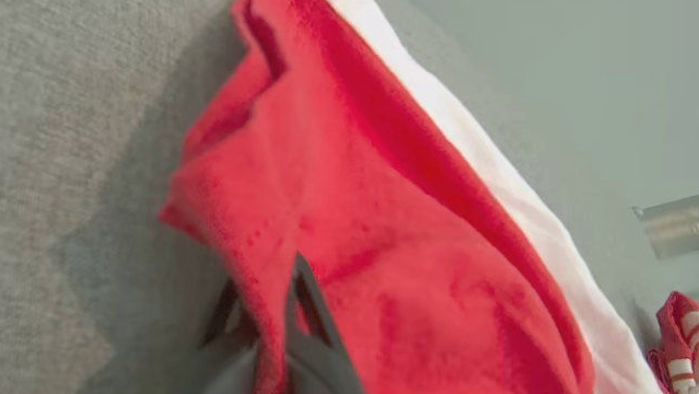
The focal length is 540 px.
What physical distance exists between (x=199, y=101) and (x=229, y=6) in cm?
3.4

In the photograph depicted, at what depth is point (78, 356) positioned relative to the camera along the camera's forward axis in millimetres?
76

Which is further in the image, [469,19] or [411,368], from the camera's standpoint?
[469,19]

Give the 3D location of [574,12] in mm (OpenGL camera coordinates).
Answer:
(260, 216, -698)

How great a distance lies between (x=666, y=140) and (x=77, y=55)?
1.040 metres

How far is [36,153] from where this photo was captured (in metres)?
0.081

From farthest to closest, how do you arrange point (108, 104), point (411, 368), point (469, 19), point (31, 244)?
1. point (469, 19)
2. point (411, 368)
3. point (108, 104)
4. point (31, 244)

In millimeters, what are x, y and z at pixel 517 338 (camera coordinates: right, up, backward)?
(50, -43, -170)

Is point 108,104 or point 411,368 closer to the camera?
point 108,104

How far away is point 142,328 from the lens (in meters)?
0.086

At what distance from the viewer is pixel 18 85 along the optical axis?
0.271ft

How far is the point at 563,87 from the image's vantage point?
2.727 ft

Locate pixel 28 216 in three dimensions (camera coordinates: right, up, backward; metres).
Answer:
(-0.051, -0.003, -0.077)

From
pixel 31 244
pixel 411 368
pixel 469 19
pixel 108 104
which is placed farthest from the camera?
pixel 469 19

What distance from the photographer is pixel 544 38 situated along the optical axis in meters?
0.735

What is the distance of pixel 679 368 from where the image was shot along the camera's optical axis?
0.332 m

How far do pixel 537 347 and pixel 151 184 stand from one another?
12.7 centimetres

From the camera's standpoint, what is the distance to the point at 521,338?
0.557ft

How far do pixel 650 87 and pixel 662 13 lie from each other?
0.153 m

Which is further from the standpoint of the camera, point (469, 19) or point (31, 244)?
point (469, 19)

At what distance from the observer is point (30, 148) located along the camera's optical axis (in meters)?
0.081

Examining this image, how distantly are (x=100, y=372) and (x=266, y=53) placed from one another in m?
0.084

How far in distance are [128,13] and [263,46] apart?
0.111ft
